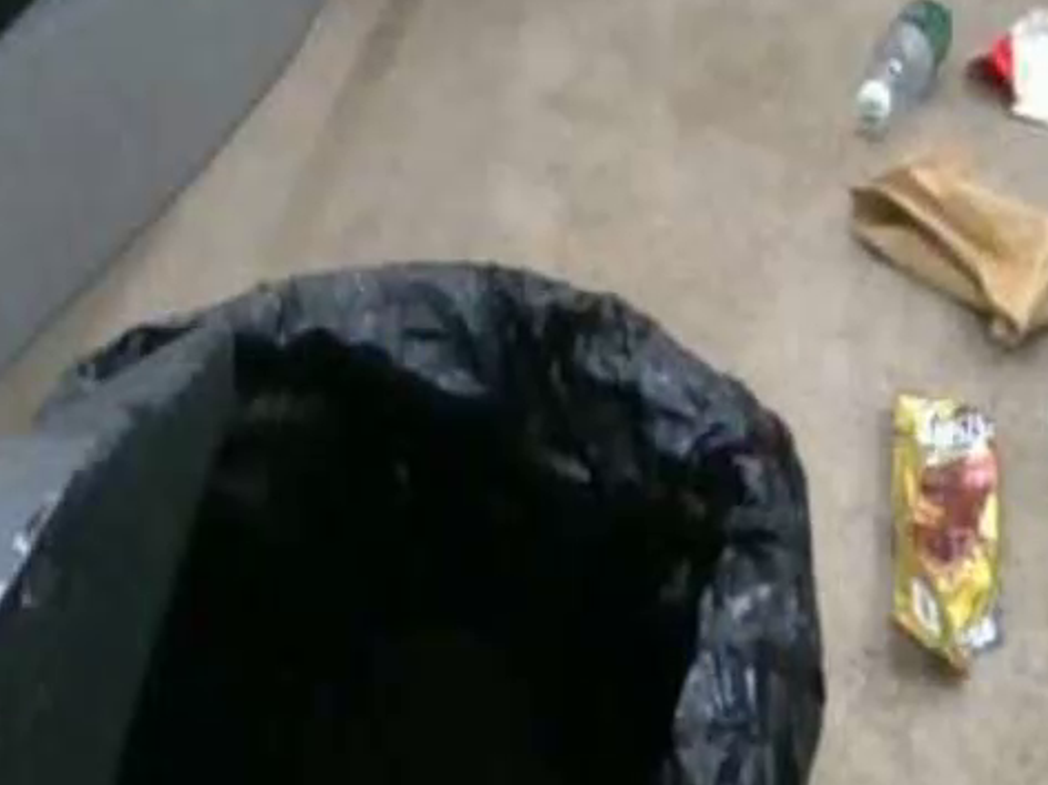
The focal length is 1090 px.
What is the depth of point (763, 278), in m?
0.90
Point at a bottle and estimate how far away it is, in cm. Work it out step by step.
Location: (913, 52)
Opposite edges: (871, 133), (937, 0)
Size in the image = sqrt((937 - 871)**2 + (133 - 0)**2) = 148 px
Actual size ~ 14.8 cm
Depth = focal length * actual size / size in the image = 1090 * 14.8 / 148 = 109.0 cm
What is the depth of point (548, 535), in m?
0.42
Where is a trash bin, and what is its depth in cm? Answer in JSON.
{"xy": [366, 739], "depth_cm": 47.1}
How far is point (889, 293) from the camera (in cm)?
88.1
